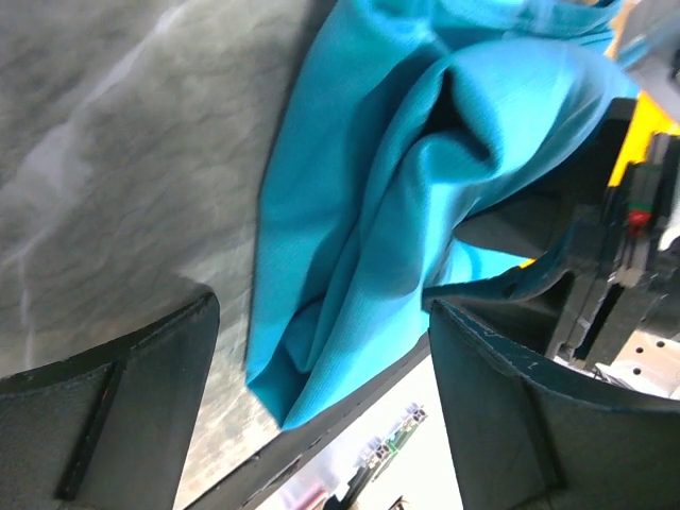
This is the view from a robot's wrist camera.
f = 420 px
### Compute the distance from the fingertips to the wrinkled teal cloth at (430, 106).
about 7.6 cm

